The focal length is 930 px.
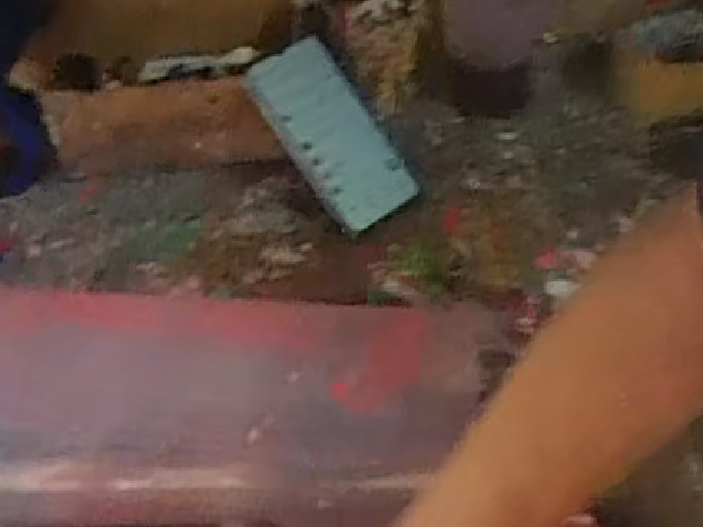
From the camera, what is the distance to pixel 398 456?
1.814 ft

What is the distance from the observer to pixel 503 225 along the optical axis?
725 mm

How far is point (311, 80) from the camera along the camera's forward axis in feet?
2.394

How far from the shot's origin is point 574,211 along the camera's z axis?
0.733m

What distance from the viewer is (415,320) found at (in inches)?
23.31

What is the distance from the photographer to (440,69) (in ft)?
2.742

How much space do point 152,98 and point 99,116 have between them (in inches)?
1.93

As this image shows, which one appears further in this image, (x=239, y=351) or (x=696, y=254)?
(x=239, y=351)

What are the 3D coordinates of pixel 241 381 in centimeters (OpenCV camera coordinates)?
(-7.1, 7.6, 60.0)

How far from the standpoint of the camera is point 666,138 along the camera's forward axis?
0.780 meters

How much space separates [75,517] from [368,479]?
0.168 m

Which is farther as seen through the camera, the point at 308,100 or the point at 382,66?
the point at 382,66

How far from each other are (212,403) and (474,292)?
20.5cm

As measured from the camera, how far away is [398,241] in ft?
2.330

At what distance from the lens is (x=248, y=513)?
20.34 inches

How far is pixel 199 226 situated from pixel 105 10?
250 millimetres

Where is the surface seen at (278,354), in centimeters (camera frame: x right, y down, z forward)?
(-4.7, 5.8, 59.4)

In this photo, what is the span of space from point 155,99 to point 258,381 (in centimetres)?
25.8

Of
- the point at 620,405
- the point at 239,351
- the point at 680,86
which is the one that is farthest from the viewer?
the point at 680,86

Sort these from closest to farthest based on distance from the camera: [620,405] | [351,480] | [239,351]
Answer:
1. [620,405]
2. [351,480]
3. [239,351]

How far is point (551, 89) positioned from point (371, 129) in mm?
191

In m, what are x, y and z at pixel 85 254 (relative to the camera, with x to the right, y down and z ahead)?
(-0.210, -0.007, 0.721)

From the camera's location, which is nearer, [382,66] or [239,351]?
[239,351]
